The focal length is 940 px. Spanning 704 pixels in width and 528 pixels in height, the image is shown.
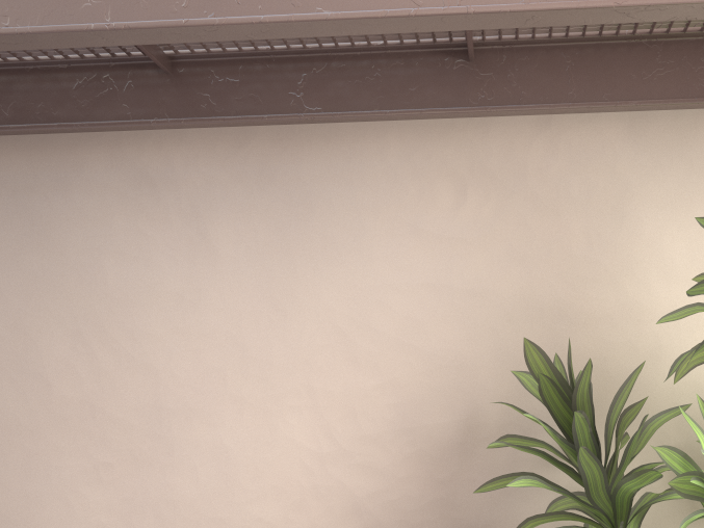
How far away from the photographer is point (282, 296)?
2.85 m

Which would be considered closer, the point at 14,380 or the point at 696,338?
the point at 696,338

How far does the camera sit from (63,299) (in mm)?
2952

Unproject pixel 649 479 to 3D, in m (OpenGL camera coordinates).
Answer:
(0.68, -0.48, -2.08)

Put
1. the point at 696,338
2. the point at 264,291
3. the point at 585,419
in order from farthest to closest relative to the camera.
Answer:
the point at 264,291, the point at 696,338, the point at 585,419

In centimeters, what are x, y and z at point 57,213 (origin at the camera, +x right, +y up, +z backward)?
(-86, 13, -299)

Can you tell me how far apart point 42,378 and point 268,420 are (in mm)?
702

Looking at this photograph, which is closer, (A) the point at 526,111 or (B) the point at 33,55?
(A) the point at 526,111

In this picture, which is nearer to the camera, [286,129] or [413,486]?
[413,486]

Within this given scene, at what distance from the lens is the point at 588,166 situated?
2755 mm

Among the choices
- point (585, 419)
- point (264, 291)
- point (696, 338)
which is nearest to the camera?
point (585, 419)

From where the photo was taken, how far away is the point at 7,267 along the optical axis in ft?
9.82

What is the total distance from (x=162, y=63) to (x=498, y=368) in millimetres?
1271

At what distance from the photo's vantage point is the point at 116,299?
2.93m

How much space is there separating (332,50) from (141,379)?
1097 millimetres

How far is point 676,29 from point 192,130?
1392 mm

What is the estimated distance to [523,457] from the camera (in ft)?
8.76

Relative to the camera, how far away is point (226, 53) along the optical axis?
2916mm

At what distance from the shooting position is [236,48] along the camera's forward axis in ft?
9.55

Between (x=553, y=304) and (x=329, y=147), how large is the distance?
79 centimetres

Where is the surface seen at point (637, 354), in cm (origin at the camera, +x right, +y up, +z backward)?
(82, -25, -266)

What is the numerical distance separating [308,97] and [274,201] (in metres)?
0.31

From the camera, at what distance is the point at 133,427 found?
287 centimetres
